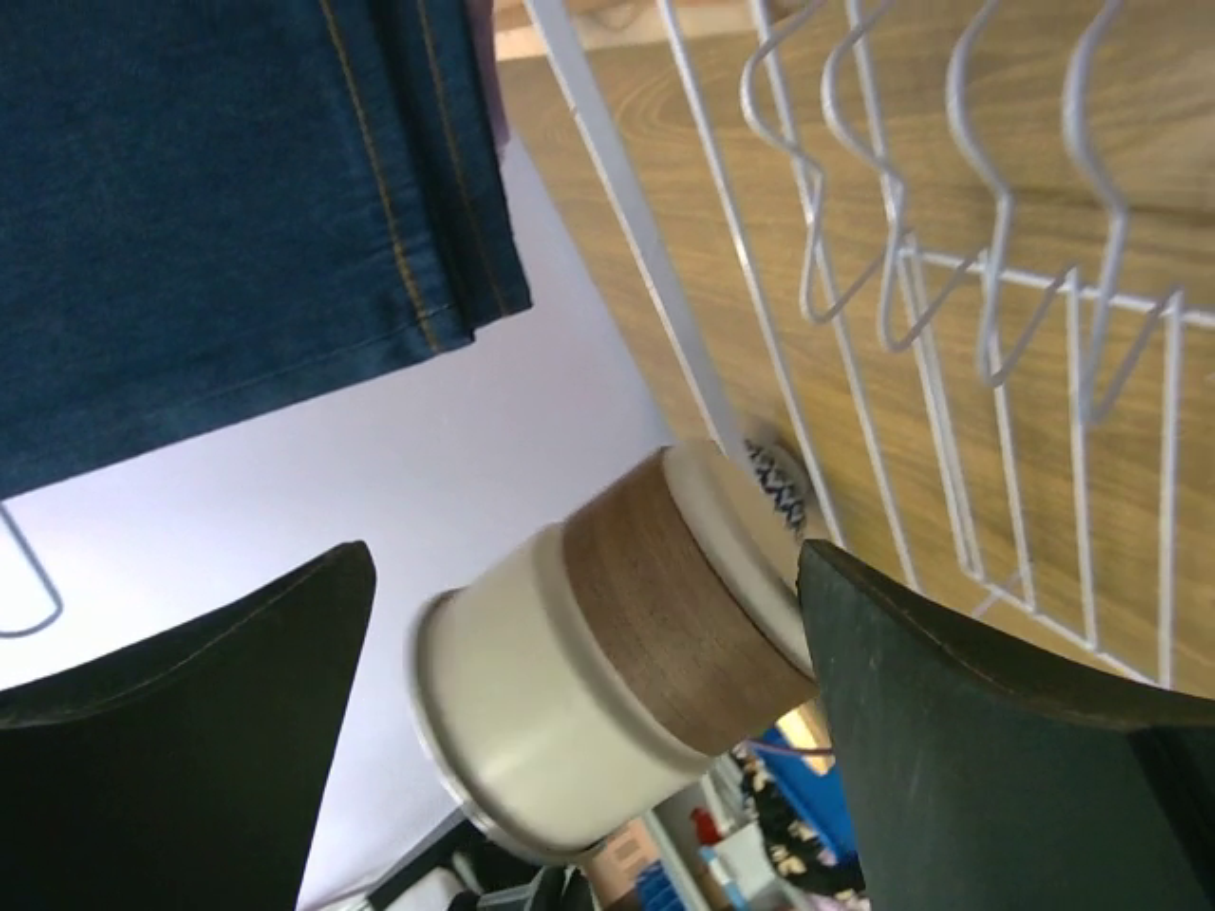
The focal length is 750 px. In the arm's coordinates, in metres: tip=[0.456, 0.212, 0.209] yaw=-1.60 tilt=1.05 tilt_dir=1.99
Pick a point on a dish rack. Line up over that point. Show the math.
Dish rack: at (1090, 298)
Spot straight below the gripper: (582, 557)
Gap right in the image ≈ 0.006 m
Gap up in the image ≈ -0.073 m, after correcting for the viewing angle (in raw pixels, the point is above the landing spot)
Image right, in the arm's axes = (cos(yaw), sin(yaw)) = (cos(-1.60), sin(-1.60)) = (-0.029, -1.000)
Image up, in the arm's axes = (-sin(yaw), cos(yaw)) = (1.000, -0.029)
Move = gap right × image right + gap up × image up = 0.006 × (-0.029, -1.000) + (-0.073) × (1.000, -0.029) = (-0.073, -0.004) m
Goal = tip + move = (0.456, 0.212) + (-0.073, -0.004) = (0.383, 0.208) m
Distance to move = √((-0.073)² + (-0.004)²) = 0.073 m
Lined up already (within 0.02 m)? 0.073 ≥ 0.02, so no
